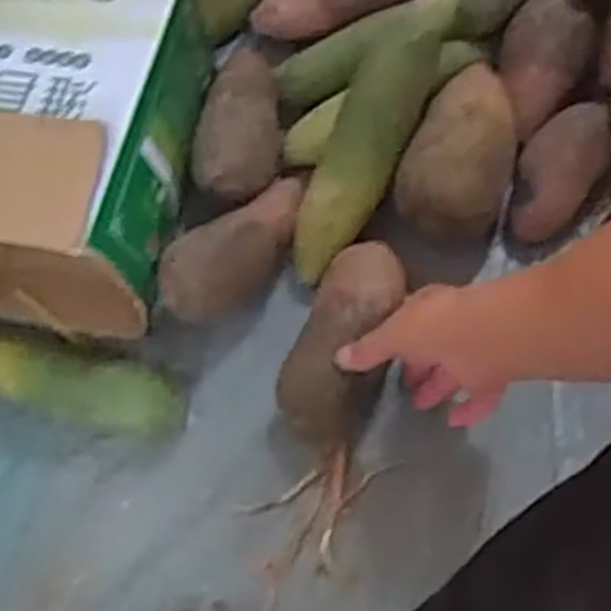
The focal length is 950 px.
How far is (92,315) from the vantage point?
734 millimetres

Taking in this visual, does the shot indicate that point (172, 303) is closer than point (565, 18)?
Yes

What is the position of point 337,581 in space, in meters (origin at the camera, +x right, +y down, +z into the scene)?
(0.020, 0.176, 0.626)

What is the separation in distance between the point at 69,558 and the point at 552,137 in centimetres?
46.4

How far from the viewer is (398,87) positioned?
2.260 ft

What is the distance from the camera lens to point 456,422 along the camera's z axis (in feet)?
2.137

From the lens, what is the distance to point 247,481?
0.665 m

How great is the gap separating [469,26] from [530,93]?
3.14 inches

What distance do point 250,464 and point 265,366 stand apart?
78 millimetres

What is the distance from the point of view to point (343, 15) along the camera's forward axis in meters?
0.844

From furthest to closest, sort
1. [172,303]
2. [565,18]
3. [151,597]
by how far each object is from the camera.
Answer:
[565,18] > [172,303] > [151,597]

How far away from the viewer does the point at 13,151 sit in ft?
2.018

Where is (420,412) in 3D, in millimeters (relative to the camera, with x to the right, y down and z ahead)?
(79, 74, 669)

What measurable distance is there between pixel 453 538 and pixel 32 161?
0.368m

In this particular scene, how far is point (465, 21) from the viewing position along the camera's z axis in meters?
0.791

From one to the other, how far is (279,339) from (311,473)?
115 millimetres

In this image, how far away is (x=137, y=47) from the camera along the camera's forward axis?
2.246 feet

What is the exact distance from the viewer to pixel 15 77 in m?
0.682

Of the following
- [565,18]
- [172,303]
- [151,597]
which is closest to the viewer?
[151,597]

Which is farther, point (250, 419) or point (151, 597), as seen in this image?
point (250, 419)

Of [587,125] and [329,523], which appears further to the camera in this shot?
[587,125]

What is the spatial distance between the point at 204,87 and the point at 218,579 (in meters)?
0.405

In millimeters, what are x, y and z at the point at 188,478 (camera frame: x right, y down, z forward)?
(-81, 118, 661)
